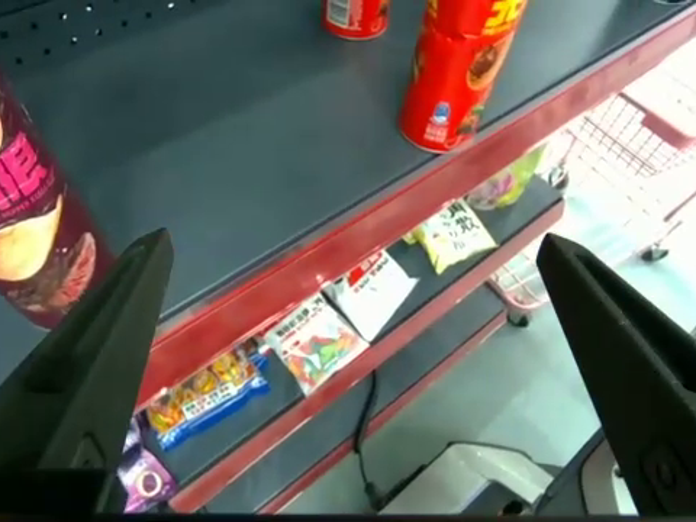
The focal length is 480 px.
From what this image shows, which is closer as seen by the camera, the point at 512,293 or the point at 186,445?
the point at 186,445

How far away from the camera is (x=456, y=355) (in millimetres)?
1258

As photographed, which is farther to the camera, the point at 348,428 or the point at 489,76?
the point at 348,428

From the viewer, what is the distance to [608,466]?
1.181ft

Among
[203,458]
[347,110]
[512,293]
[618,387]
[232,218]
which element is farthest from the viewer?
[512,293]

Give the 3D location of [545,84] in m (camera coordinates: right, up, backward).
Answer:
(0.174, 0.155, -0.427)

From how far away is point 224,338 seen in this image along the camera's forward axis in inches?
12.42

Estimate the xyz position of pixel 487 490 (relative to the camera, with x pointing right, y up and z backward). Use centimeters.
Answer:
(28.7, -47.3, -97.9)

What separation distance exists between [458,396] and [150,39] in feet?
3.73

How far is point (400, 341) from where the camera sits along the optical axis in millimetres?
797

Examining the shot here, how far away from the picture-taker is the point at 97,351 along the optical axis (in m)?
0.08

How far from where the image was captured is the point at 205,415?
63.7 cm

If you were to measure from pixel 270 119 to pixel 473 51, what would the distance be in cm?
16.9

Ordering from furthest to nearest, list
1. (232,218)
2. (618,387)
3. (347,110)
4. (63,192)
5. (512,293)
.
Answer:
(512,293) → (347,110) → (232,218) → (63,192) → (618,387)

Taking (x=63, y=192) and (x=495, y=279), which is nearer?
(x=63, y=192)

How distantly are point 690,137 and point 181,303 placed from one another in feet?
2.76

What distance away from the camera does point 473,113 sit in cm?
37.8

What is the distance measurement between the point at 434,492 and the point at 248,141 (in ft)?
2.79

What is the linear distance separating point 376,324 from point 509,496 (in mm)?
527

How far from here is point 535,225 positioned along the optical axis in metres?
0.96

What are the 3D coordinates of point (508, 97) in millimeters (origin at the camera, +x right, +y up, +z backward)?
(137, 140, -416)

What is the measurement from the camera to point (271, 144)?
0.39 metres

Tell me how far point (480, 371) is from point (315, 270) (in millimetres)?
1115
